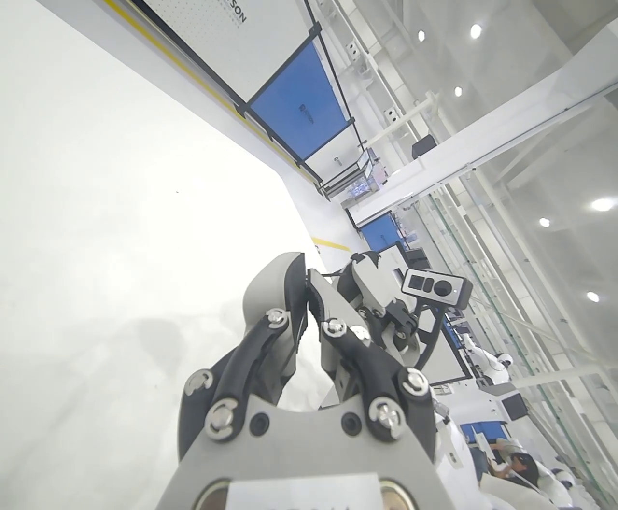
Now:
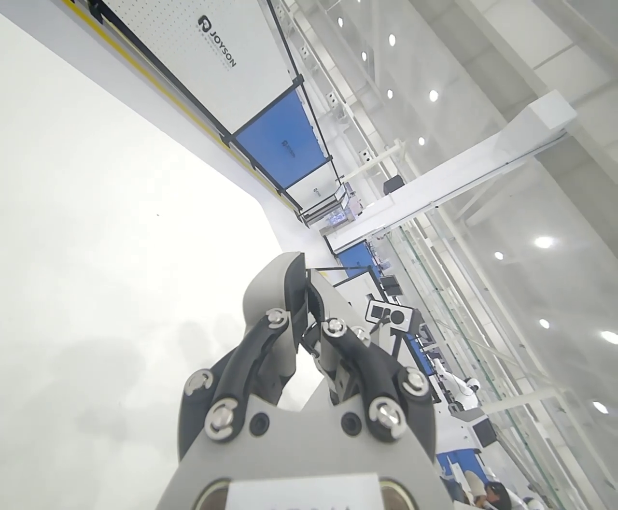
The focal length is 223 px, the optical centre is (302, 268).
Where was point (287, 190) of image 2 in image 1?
[307, 161]
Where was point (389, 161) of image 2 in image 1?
[419, 119]
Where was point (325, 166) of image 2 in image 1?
[347, 131]
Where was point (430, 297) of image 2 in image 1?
[460, 270]
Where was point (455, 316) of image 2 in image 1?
[488, 290]
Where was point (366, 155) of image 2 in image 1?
[392, 114]
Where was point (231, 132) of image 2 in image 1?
[246, 100]
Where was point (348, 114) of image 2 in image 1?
[372, 66]
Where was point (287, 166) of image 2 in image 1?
[305, 134]
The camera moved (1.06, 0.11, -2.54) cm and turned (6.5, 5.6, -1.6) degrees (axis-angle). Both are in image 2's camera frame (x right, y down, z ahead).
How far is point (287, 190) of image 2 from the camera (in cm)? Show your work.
Same point in image 1: (307, 161)
Lens distortion: small
With the camera's turn undone = (307, 161) rotated by (-6.5, -5.6, 1.6) degrees = (288, 190)
Shift in x = 288 - 287 = 1 px, too small to triangulate
Estimated depth: about 339.6 cm
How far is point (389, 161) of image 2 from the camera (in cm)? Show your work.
Same point in image 1: (419, 119)
Lens distortion: small
With the camera's turn undone = (419, 119) rotated by (-6.5, -5.6, 1.6) degrees = (390, 161)
Shift in x = 390 - 389 = 1 px, too small to triangulate
Estimated depth: about 416.1 cm
